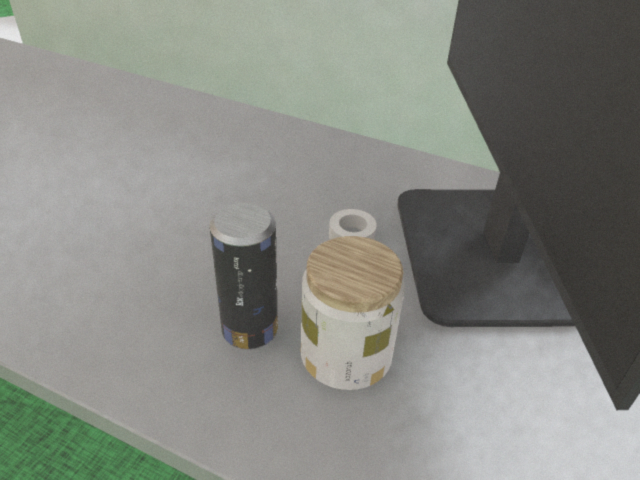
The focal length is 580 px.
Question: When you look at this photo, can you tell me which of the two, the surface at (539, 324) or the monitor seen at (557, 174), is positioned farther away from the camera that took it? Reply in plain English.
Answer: That's the surface at (539, 324).

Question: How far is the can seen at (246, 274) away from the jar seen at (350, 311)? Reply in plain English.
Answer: Straight line: 3.6 in.

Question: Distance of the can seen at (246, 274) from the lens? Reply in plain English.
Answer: It's about 18.3 in away.

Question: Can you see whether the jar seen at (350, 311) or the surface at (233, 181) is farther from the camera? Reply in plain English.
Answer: The surface at (233, 181) lies farther out.

